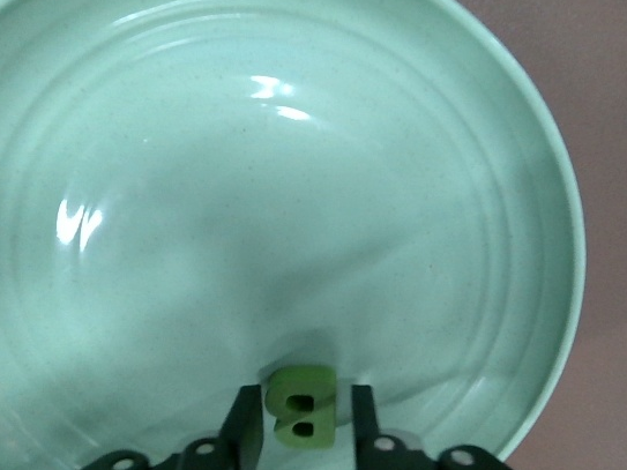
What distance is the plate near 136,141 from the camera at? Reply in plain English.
Along the camera's viewing axis, the plate near 136,141 is 13.7 cm out.
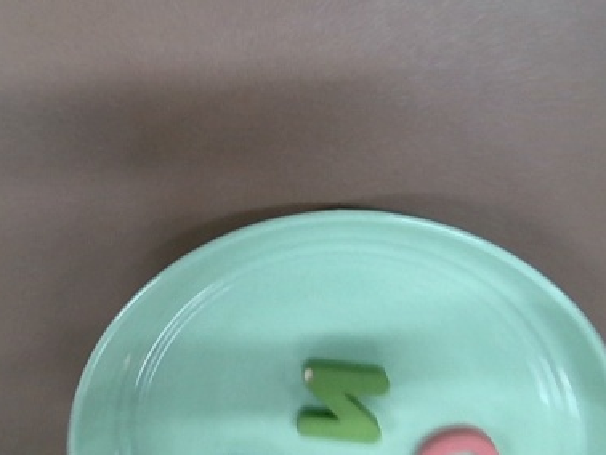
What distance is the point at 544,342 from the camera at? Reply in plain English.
Along the camera's viewing axis, the point at 544,342 is 22.0 cm out.
